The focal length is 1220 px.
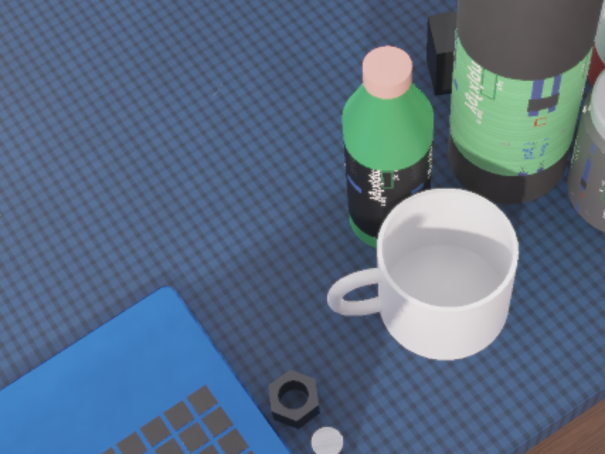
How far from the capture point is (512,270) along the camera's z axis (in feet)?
2.598

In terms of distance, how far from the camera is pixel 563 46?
743 mm

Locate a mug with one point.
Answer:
(439,270)

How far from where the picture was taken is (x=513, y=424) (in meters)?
0.825

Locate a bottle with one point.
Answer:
(386, 141)

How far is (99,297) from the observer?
89.0 cm

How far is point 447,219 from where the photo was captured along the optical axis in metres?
0.855
